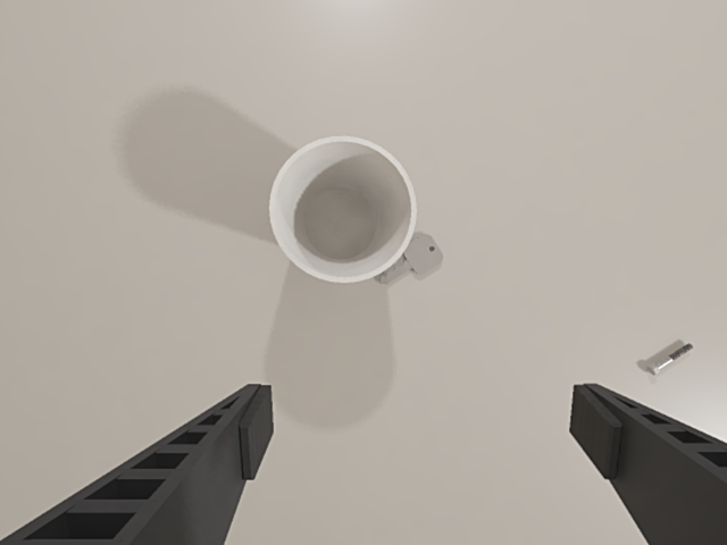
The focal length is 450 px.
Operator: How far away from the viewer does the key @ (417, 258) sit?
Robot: The depth of the key @ (417, 258) is 13.2 inches.
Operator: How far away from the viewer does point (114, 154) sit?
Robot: The depth of point (114, 154) is 12.7 inches.
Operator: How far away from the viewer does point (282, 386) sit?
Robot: The depth of point (282, 386) is 13.0 inches.
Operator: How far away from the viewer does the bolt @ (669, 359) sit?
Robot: The depth of the bolt @ (669, 359) is 13.7 inches.
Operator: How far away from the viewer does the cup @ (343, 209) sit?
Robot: The depth of the cup @ (343, 209) is 13.0 inches.
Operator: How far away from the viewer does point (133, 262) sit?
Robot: The depth of point (133, 262) is 12.7 inches.
